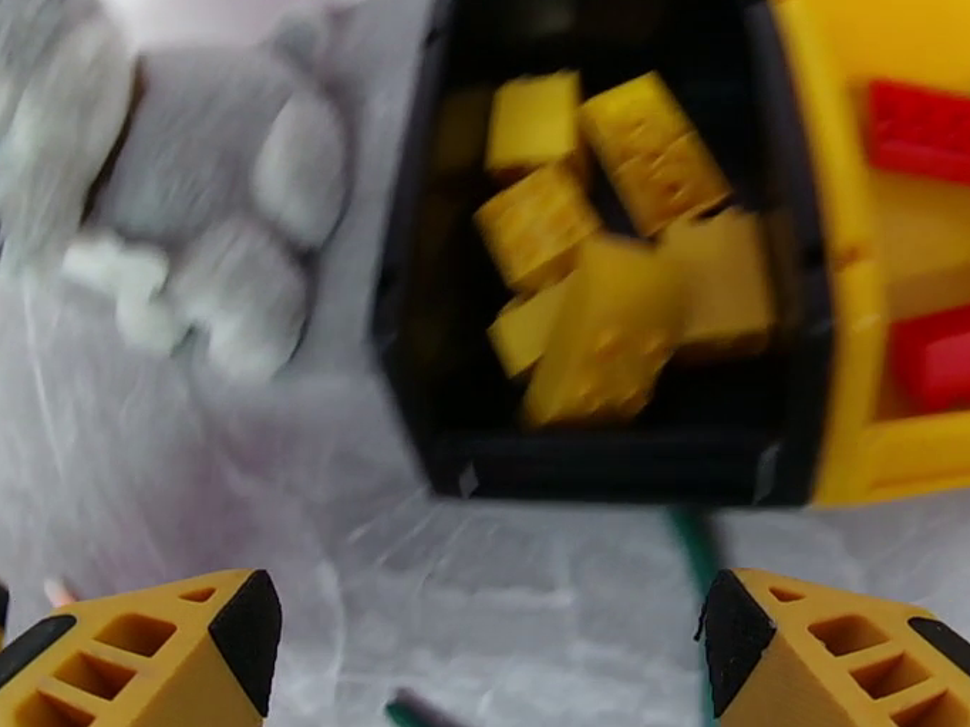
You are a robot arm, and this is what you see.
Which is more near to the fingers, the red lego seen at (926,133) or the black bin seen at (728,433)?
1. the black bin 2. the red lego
1
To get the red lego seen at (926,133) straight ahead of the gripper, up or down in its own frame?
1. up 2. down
1
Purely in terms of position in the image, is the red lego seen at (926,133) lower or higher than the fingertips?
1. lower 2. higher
2
